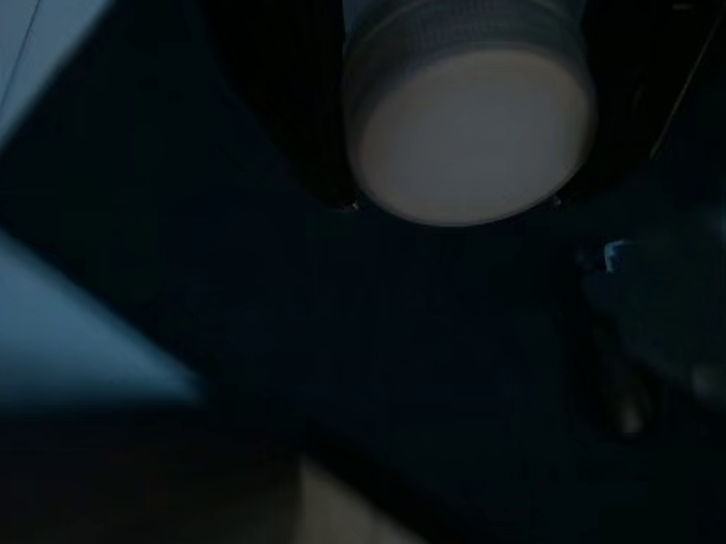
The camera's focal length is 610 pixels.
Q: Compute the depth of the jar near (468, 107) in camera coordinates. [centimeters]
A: Roughly 7.2 centimeters from the viewpoint.
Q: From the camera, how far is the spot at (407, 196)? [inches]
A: It's roughly 3.3 inches from the lens.
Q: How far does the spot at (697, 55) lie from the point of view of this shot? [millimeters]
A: 66 millimeters or so.
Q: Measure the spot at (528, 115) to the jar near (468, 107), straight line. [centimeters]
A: About 0.8 centimeters.
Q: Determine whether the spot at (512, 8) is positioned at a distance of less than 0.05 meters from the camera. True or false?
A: false
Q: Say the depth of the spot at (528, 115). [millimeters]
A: I'd estimate 73 millimeters.
